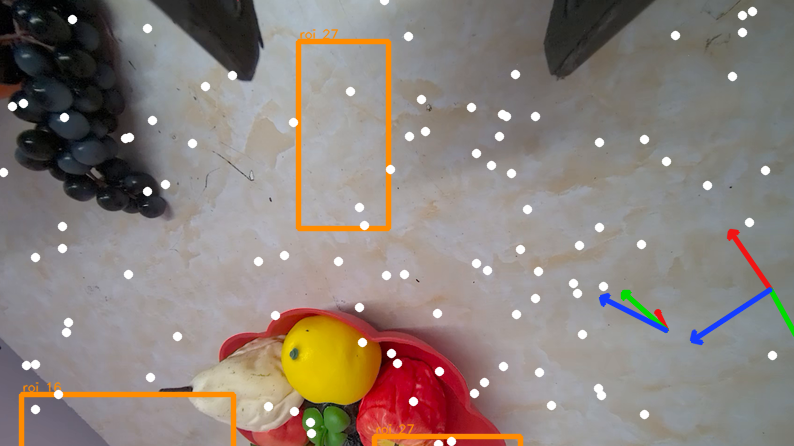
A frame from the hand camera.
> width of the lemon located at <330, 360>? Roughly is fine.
approx. 7cm
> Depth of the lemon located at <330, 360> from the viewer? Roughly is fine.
approx. 21cm
